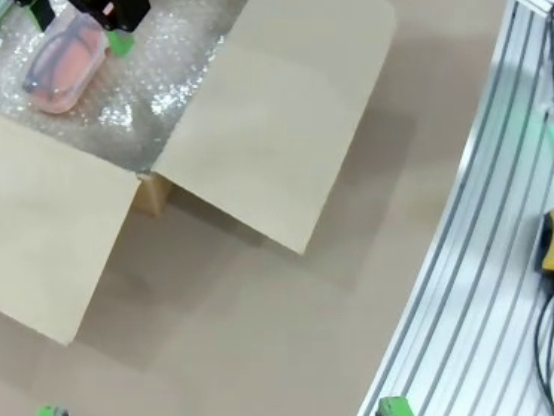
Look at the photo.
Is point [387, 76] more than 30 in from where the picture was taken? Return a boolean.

False

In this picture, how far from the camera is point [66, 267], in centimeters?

About 34.9 cm from the camera.

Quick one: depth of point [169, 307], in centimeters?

Around 43.2 cm.

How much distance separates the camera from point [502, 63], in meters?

About 0.777 m from the camera.

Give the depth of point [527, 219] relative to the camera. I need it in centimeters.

Depth: 69.9 cm.

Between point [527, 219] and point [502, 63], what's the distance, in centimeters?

25.2 cm

